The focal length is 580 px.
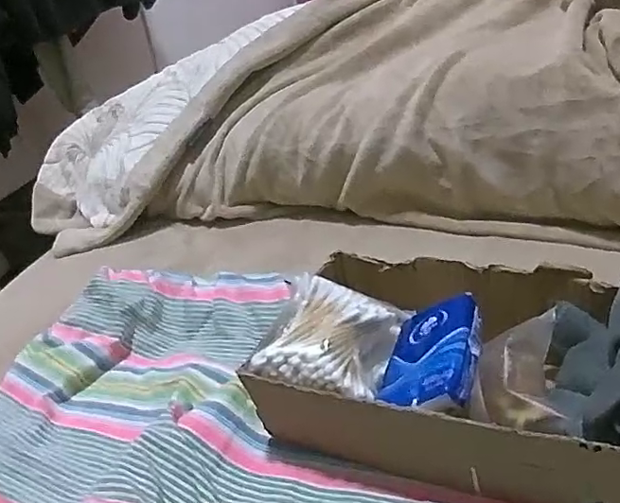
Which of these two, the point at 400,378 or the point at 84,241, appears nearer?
the point at 400,378

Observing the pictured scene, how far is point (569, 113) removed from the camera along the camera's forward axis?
1.639ft

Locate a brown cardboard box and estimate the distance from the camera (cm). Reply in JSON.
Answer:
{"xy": [490, 457], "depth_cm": 25.7}

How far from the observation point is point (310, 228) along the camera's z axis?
66.8 centimetres

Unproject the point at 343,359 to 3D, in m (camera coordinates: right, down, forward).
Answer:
(0.018, 0.060, 0.321)

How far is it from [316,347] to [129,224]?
0.520 meters

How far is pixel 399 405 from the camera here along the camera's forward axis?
290mm

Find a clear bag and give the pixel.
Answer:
(517, 373)

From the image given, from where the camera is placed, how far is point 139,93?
2.906 feet

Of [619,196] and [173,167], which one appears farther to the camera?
[173,167]

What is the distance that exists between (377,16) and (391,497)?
0.687 meters

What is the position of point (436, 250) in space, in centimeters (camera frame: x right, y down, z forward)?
(12.4, -0.3, 56.4)

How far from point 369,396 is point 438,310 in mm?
63

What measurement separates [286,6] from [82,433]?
3052mm

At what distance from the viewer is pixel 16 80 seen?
63.71 inches

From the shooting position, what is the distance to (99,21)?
1851 mm

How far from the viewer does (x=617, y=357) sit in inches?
10.39

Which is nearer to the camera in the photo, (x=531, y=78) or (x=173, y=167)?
(x=531, y=78)

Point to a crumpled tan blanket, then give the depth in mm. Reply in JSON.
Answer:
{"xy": [602, 117], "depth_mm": 486}

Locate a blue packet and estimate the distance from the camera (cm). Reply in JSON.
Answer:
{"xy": [434, 362], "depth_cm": 29.3}

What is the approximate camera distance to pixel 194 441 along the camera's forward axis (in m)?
0.353
